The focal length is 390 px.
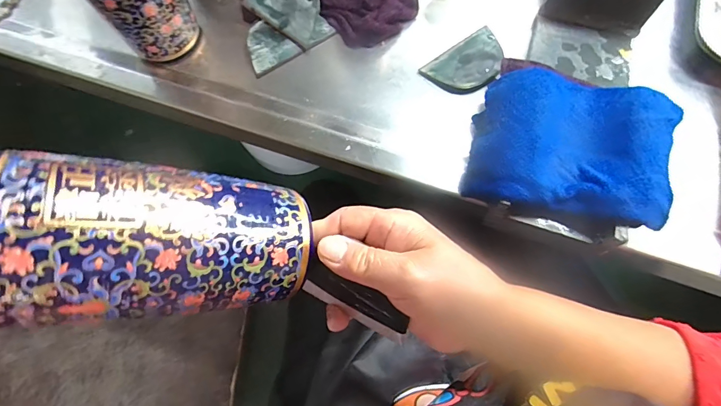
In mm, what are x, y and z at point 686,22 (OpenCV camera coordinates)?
(354, -196, 428)

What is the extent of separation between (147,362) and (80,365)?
0.498 feet

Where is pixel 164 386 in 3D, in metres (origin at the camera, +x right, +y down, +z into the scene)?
(-0.436, 0.407, 0.878)

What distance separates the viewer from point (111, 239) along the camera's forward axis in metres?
0.179

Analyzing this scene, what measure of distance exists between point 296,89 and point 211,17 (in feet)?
0.633

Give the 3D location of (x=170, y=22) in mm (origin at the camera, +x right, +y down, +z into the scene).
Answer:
(-187, -178, 387)

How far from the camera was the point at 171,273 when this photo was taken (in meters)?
0.195

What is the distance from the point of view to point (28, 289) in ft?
0.544

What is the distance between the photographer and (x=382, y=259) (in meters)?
0.224

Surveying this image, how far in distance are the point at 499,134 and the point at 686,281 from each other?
0.728 feet

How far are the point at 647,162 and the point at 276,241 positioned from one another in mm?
298

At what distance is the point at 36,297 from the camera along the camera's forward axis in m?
0.169

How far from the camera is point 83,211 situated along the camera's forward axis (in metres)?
0.176

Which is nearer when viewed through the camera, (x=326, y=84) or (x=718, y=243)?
(x=718, y=243)

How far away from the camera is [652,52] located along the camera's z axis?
18.53 inches

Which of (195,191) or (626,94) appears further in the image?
(626,94)

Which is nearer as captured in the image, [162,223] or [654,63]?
[162,223]

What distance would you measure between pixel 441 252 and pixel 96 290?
0.565 feet

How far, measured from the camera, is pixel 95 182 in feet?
0.608

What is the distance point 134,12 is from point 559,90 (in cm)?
38.7

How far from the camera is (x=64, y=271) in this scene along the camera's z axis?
0.171 metres

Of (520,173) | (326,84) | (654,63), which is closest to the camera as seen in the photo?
(520,173)

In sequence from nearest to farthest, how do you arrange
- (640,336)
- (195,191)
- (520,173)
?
(195,191) → (640,336) → (520,173)
